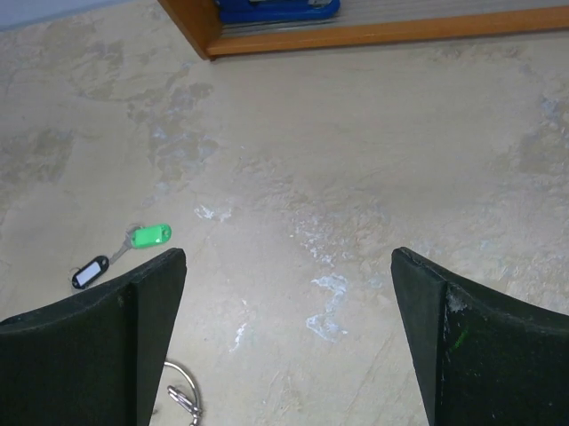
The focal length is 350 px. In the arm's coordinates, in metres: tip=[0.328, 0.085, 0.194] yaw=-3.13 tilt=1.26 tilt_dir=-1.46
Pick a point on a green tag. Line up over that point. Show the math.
Green tag: pixel (151, 235)
Going straight down, the gripper lands at: (350, 300)
Offset right in the image: about -0.214 m
Offset up in the image: about 0.077 m
Image right, in the arm's axes = (cos(yaw), sin(yaw)) = (cos(-3.13), sin(-3.13)) = (-1.000, -0.012)
Image up, in the arm's axes = (-sin(yaw), cos(yaw)) = (0.012, -1.000)
Move = offset right * image right + offset up * image up = -0.214 * (-1.000, -0.012) + 0.077 * (0.012, -1.000) = (0.215, -0.074) m
Target = tip + move = (0.328, 0.085) + (0.215, -0.074) = (0.543, 0.011) m
Distance to move = sqrt(0.215^2 + (-0.074)^2) = 0.227 m
Lined up already (within 0.02 m)? 0.227 >= 0.02, so no
